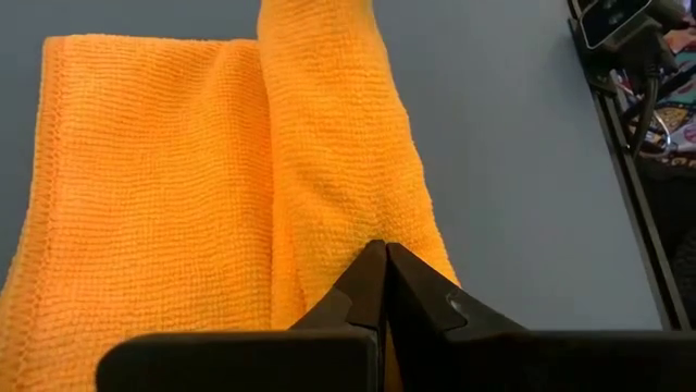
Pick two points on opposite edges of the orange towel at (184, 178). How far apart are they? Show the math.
True size ~ 11.9 cm
Edges: (24, 227), (404, 113)
Apparent size = sqrt((404 - 24)**2 + (227 - 113)**2) = 397 px
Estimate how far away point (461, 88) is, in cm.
18.0
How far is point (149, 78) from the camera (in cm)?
13.0
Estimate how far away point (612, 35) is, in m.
0.225
